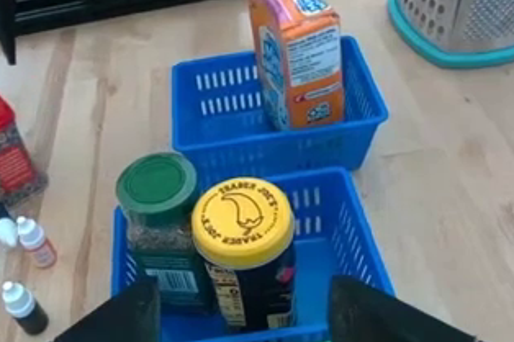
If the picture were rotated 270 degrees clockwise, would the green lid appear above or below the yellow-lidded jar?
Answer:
below
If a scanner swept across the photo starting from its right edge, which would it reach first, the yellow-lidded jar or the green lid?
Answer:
the yellow-lidded jar
